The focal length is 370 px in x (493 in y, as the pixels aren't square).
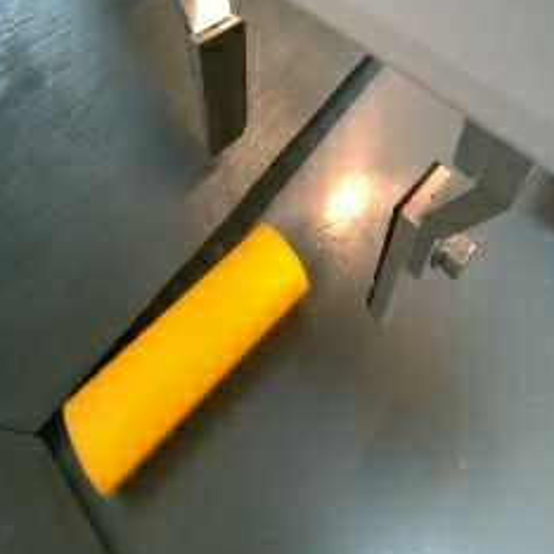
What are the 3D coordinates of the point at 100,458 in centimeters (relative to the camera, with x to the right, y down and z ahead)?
(-6.2, 4.8, 12.7)

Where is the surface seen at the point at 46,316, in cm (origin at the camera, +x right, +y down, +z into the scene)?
(-9.4, 1.2, 14.8)

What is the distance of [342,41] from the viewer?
234 millimetres

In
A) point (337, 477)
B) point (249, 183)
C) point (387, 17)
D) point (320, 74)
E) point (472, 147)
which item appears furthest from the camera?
point (320, 74)

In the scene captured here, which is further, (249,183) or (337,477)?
(249,183)

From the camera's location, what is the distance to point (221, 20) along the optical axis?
5.40 inches

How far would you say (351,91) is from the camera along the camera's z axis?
0.243 m

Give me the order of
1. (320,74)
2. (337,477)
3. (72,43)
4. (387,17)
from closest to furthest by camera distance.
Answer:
(387,17), (337,477), (72,43), (320,74)

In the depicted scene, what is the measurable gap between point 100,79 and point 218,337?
0.102 m

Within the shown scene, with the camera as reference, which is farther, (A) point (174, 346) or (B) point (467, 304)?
(B) point (467, 304)

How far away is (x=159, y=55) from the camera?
176 millimetres

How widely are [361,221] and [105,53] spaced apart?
135 millimetres

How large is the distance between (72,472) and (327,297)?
0.120m

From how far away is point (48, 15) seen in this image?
155mm

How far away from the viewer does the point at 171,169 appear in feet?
0.578

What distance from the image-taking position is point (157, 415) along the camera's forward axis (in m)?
0.135

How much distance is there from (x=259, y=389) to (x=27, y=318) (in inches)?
3.76

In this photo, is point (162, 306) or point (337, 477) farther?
point (162, 306)

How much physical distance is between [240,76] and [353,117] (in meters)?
0.103

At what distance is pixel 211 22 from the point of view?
0.135 m

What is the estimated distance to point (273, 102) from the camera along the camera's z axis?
20.6 centimetres

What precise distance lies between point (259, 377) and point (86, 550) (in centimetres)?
7.6

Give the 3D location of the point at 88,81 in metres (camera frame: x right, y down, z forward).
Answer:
(-0.082, -0.064, 0.161)
